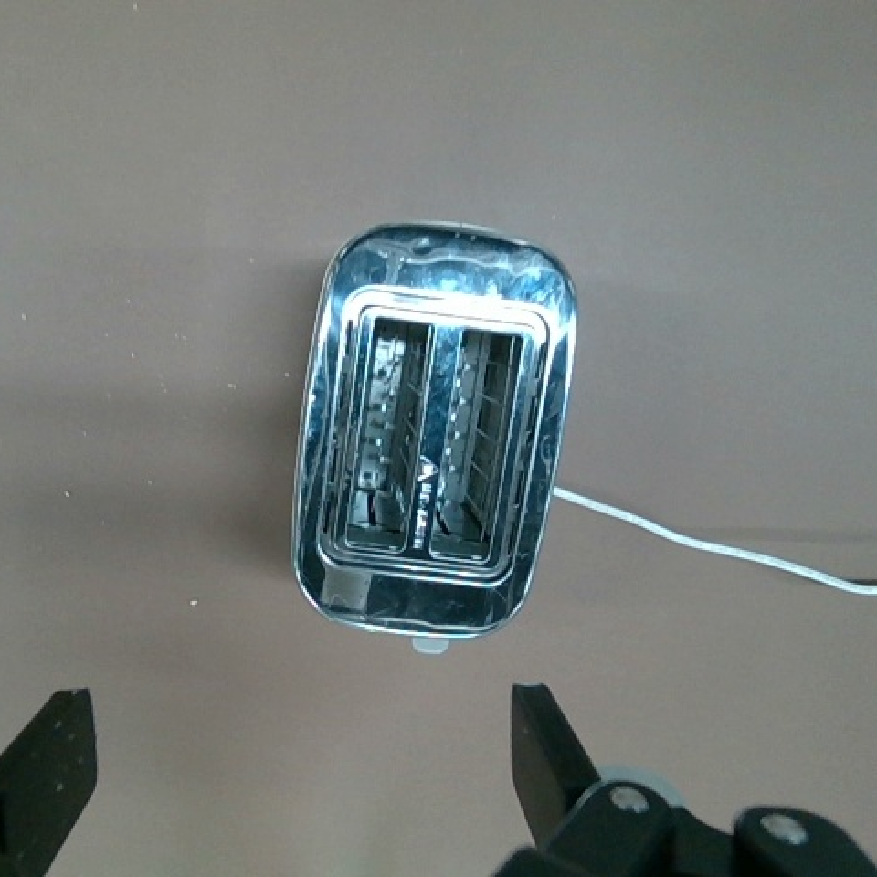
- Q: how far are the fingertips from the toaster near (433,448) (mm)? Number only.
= 266
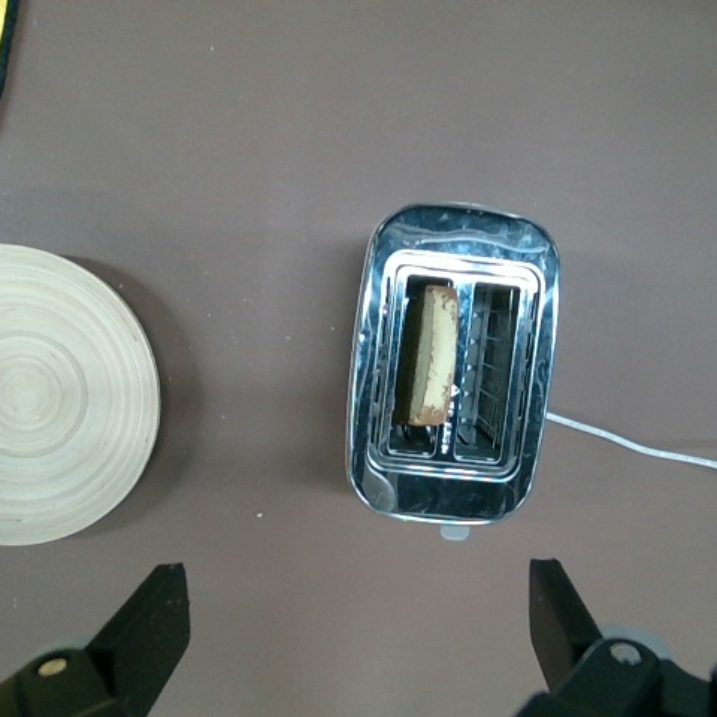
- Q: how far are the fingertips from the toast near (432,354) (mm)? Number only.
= 247
